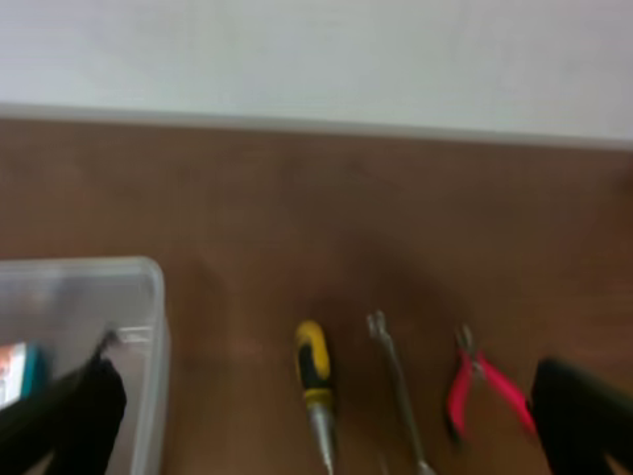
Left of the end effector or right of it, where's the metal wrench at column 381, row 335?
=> Right
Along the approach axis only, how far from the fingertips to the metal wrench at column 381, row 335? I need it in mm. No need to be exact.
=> About 264 mm
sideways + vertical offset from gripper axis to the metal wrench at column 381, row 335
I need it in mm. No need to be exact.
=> 55 mm to the right and 188 mm down
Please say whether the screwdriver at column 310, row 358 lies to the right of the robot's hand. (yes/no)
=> No
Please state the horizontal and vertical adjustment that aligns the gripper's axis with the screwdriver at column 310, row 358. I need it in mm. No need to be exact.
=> 12 mm to the left and 175 mm down
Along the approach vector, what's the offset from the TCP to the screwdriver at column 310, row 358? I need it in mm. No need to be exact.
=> About 217 mm
